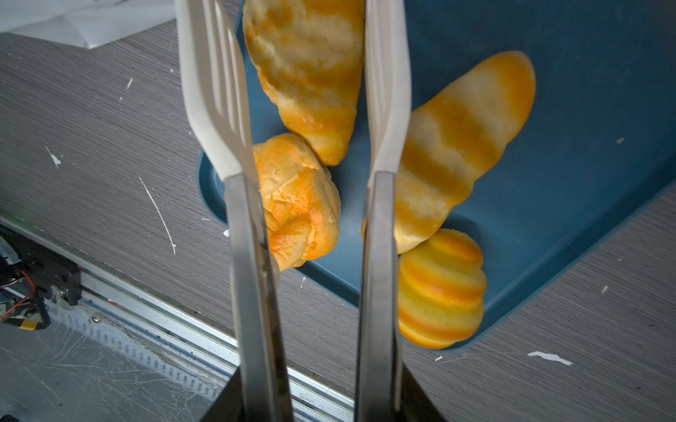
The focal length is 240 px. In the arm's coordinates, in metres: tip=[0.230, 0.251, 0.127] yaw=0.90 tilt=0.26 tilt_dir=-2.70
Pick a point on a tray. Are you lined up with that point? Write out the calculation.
Tray: pixel (588, 161)
Going straight down, the gripper lands at: (351, 230)
Error right in the image ≈ 0.145 m
Error up in the image ≈ 0.057 m
Image right, in the arm's axes = (cos(yaw), sin(yaw)) = (cos(0.90), sin(0.90)) = (0.622, 0.783)
Image up, in the arm's axes = (-sin(yaw), cos(yaw)) = (-0.783, 0.622)
Move = error right * image right + error up * image up = 0.145 * (0.622, 0.783) + 0.057 * (-0.783, 0.622) = (0.046, 0.149) m
New position = tip + move = (0.230, 0.251) + (0.046, 0.149) = (0.276, 0.400) m
Distance to move = sqrt(0.046^2 + 0.149^2) = 0.156 m
Lined up (within 0.02 m)? 0.156 >= 0.02, so no
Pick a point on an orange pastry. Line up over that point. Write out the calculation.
Orange pastry: pixel (442, 277)
Going straight down, the gripper lands at: (351, 230)
Error right in the image ≈ 0.064 m
Error up in the image ≈ -0.009 m
Image right, in the arm's axes = (cos(yaw), sin(yaw)) = (cos(0.90), sin(0.90)) = (0.622, 0.783)
Image up, in the arm's axes = (-sin(yaw), cos(yaw)) = (-0.783, 0.622)
Move = error right * image right + error up * image up = 0.064 * (0.622, 0.783) + (-0.009) * (-0.783, 0.622) = (0.047, 0.045) m
New position = tip + move = (0.230, 0.251) + (0.047, 0.045) = (0.277, 0.296) m
Distance to move = sqrt(0.047^2 + 0.045^2) = 0.065 m
Lined up already (within 0.02 m)? 0.065 >= 0.02, so no
